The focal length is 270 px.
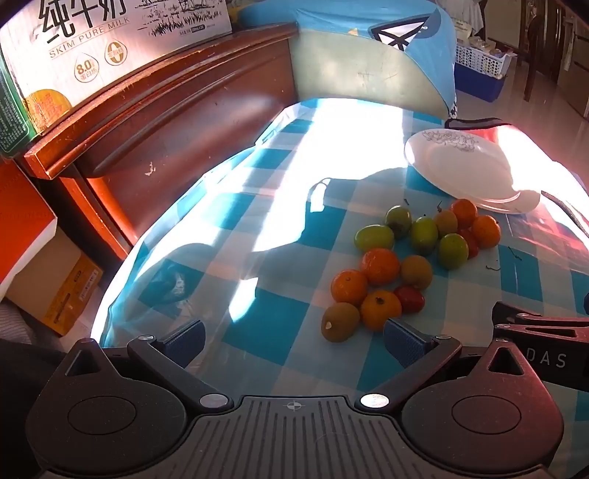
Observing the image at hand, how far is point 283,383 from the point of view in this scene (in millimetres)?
186

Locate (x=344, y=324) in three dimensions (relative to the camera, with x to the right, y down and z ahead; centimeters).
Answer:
(3.4, 5.0, 19.0)

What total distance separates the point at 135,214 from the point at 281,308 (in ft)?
0.60

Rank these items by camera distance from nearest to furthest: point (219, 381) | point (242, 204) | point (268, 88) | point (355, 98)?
point (219, 381)
point (242, 204)
point (268, 88)
point (355, 98)

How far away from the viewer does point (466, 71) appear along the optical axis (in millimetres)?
1211

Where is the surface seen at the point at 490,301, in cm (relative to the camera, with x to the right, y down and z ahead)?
(17.2, 4.2, 19.6)

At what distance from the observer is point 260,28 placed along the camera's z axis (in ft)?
1.10

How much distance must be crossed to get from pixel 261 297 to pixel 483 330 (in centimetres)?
19.4

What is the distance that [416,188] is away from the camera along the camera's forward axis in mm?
296

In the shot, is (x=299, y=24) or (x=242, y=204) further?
(x=299, y=24)

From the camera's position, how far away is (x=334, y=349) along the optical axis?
0.647 feet

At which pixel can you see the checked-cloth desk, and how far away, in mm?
(280, 346), 204 mm

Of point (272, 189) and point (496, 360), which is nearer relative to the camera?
point (496, 360)

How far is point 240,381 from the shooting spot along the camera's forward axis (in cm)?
18.9

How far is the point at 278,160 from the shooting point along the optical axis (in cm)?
36.9

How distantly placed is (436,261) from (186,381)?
0.754 feet

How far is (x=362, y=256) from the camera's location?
247 millimetres

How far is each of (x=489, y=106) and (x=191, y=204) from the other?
1.80 m
